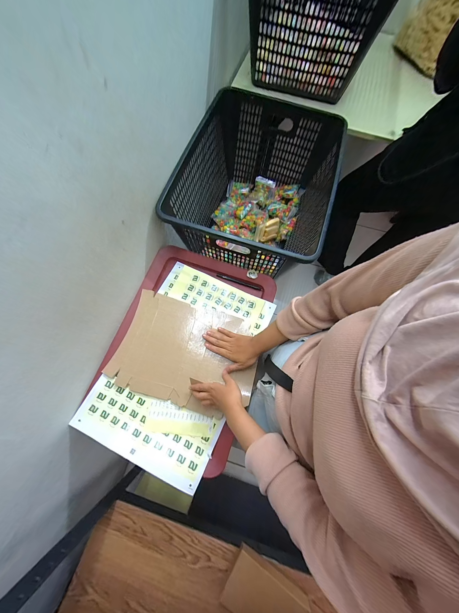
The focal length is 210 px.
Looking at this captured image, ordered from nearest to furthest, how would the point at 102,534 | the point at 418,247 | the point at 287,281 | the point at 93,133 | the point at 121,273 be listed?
the point at 418,247 < the point at 93,133 < the point at 121,273 < the point at 102,534 < the point at 287,281

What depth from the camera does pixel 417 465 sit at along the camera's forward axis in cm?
15.8

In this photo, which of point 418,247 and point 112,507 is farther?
point 112,507

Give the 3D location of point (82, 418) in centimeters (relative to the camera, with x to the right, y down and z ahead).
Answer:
(-35.0, 26.5, 50.1)

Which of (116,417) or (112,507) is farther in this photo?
(112,507)

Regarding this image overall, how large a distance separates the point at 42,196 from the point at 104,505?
75.9cm

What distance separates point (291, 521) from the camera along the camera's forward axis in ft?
0.88

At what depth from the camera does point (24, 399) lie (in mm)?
369

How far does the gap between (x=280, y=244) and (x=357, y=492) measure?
78.7 centimetres

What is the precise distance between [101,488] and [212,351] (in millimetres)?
627

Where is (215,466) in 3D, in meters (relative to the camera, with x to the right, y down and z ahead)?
(-0.031, 0.363, 0.480)

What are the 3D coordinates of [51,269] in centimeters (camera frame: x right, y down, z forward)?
(-28.0, -5.9, 33.2)

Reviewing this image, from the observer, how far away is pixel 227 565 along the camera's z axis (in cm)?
54.8

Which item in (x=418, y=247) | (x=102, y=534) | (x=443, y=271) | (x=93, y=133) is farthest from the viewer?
(x=102, y=534)

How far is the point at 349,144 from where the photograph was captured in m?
0.72

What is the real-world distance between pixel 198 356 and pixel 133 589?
2.038 feet

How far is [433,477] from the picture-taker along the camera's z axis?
0.15 m

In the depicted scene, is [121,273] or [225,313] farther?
[225,313]

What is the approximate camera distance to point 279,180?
0.88 metres

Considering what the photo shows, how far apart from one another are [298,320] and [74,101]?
47.0 cm

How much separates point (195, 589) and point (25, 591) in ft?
1.35

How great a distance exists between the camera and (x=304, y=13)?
0.53 m

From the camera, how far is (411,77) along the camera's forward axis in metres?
0.78
